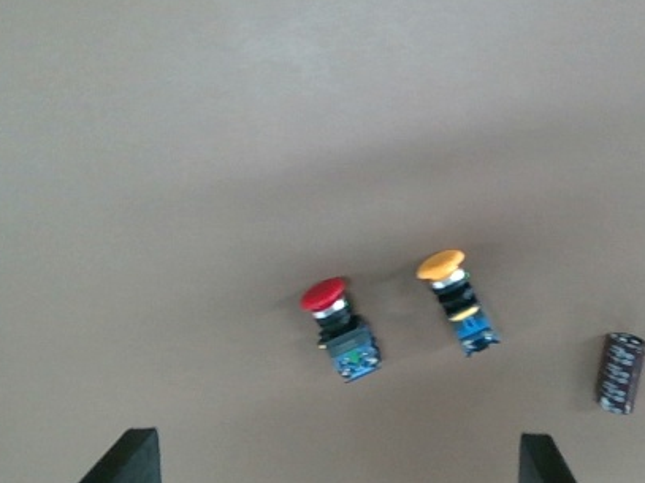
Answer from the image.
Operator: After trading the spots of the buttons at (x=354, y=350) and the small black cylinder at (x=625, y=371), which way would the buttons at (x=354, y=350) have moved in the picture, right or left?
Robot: right
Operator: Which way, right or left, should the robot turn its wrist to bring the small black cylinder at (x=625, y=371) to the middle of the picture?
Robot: right
